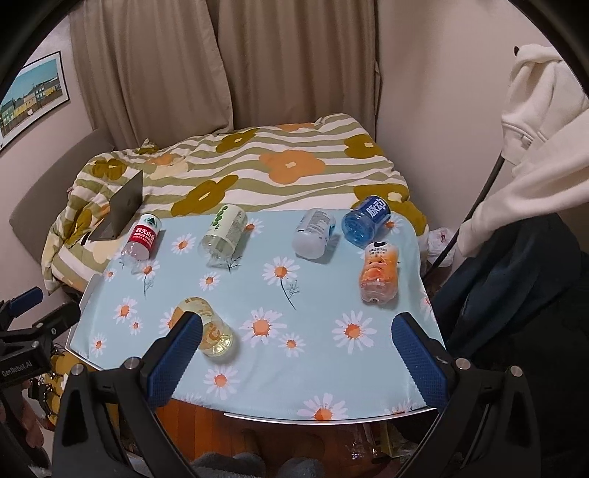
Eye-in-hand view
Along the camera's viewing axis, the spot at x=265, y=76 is 1.154 m out.
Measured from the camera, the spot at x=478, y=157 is 0.496 m away.
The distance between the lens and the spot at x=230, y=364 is 0.285 m.
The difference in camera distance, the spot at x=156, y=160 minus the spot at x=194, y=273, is 0.723 m.
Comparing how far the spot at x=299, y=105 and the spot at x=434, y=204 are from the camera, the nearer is the spot at x=434, y=204.
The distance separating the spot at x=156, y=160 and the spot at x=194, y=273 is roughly 1.151 m.
